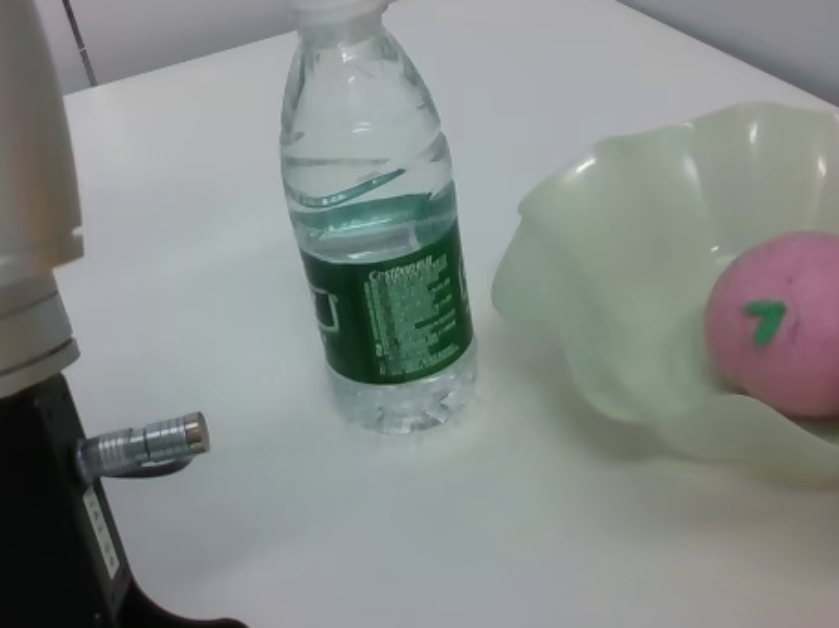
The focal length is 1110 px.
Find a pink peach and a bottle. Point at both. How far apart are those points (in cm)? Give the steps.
Pink peach: pixel (808, 322), depth ~ 37.1 cm
Bottle: pixel (377, 204), depth ~ 37.2 cm
Offset across the image ~ 14.8 cm
Depth offset = 37.2 - 37.1 = 0.1 cm
Distance = sqrt(offset across the image**2 + depth offset**2) = sqrt(14.8**2 + 0.1**2) = 14.8 cm
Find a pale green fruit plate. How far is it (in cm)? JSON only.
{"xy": [597, 204], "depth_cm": 46.3}
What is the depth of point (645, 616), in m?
0.343
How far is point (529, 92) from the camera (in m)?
0.673
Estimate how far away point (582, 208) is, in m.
0.459
